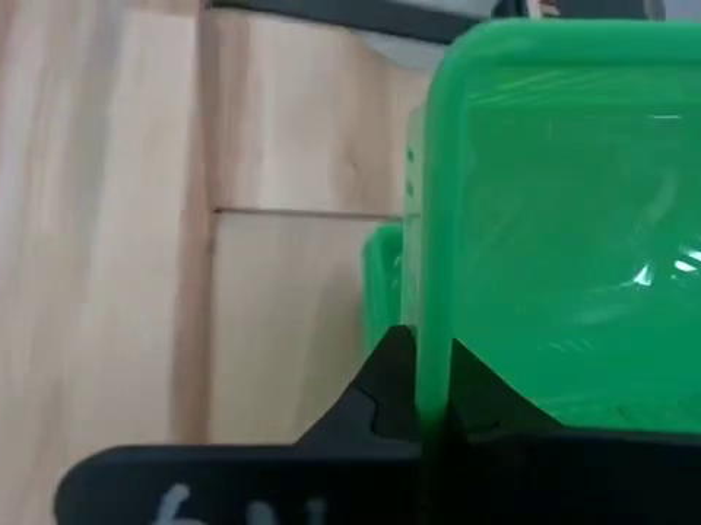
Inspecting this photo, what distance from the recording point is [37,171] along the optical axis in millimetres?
260

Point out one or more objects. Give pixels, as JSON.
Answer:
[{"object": "green basket", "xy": [381, 292]}]

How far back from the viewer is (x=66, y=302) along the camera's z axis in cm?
24.5

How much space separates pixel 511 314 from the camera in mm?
157

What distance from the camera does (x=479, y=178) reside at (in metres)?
0.141

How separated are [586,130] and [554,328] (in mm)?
65

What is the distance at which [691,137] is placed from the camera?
140 millimetres

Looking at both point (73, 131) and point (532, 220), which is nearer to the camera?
point (532, 220)

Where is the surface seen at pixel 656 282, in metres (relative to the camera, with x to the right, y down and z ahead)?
(0.103, 0.007, 0.157)

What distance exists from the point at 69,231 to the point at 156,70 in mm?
115

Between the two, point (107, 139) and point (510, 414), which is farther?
point (107, 139)

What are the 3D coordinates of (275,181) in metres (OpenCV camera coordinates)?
(-0.046, -0.050, 0.294)

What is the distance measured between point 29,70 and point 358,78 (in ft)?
0.661

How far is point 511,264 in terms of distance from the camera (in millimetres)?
152

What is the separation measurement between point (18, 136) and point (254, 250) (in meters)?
0.155

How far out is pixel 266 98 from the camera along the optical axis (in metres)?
0.309

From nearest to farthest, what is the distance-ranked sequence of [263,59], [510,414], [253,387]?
[510,414] → [253,387] → [263,59]

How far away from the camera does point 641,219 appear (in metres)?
0.149
